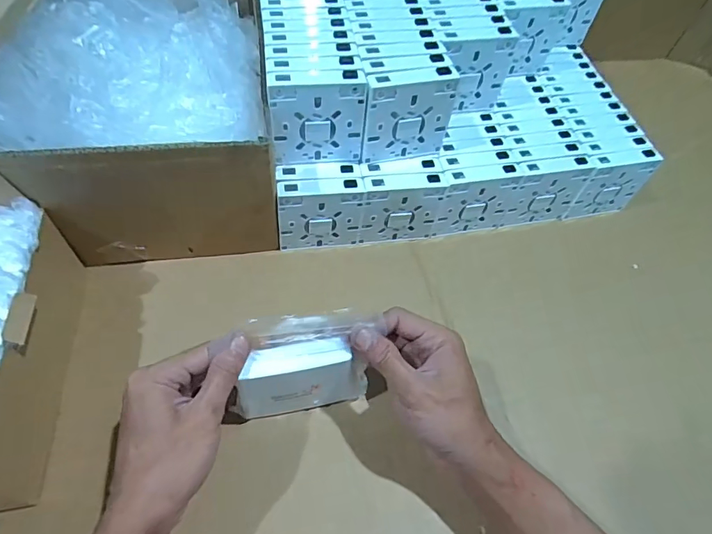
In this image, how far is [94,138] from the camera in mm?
372

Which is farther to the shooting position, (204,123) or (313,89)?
(204,123)

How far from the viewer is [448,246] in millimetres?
510

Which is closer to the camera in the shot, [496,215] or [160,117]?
[160,117]

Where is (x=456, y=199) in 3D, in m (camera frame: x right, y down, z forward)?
(0.107, -0.072, 0.469)

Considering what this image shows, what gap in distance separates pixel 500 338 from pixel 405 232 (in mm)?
153

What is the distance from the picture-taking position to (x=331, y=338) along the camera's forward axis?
0.32 meters

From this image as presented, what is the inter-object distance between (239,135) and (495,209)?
29.2 centimetres

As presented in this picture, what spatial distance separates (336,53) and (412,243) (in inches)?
8.47

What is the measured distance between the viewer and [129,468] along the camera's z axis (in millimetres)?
254

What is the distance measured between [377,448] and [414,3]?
444mm

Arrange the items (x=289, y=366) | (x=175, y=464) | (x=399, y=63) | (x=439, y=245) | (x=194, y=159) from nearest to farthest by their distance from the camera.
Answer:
1. (x=175, y=464)
2. (x=289, y=366)
3. (x=194, y=159)
4. (x=399, y=63)
5. (x=439, y=245)

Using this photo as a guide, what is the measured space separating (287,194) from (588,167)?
0.33 m

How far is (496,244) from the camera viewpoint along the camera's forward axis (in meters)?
0.52

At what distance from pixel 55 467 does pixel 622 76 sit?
3.468 ft

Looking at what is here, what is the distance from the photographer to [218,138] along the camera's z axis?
0.43m

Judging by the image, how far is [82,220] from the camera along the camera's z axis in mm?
392

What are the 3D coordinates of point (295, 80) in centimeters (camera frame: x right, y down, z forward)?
(-5.1, -15.9, 37.0)

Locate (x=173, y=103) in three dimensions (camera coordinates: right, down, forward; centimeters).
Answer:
(-17.9, -15.9, 42.2)

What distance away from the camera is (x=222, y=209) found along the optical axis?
411 mm

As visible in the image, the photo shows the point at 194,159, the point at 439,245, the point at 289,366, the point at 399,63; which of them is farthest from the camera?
the point at 439,245

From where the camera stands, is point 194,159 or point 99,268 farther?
point 99,268

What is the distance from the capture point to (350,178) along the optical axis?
435 mm
